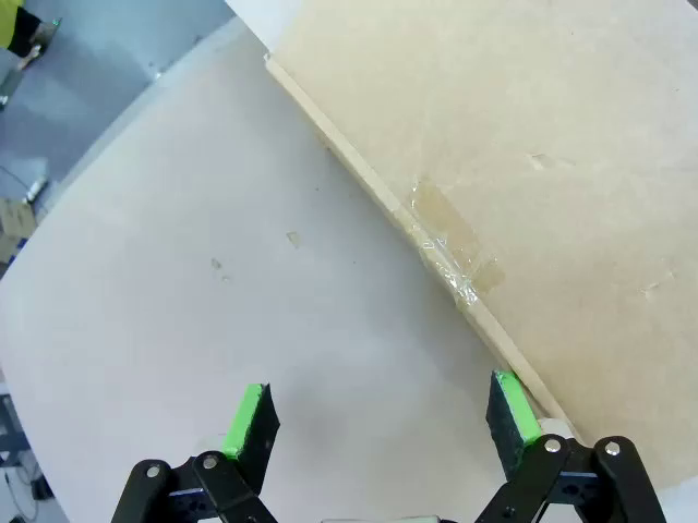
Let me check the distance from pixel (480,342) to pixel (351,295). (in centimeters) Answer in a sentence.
As the crow flies, pixel (480,342) to pixel (351,295) is 8.5 centimeters.
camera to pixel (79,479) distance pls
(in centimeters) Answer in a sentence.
Looking through the camera, pixel (79,479) is about 27.4 centimeters away.
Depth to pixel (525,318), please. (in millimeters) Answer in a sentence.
Measured from the camera, pixel (525,318) is 127 millimeters away.
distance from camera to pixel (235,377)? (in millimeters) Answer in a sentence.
Pixel (235,377) sits 254 millimeters from the camera.
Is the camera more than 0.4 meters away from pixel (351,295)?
No.
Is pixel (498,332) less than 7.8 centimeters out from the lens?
No.
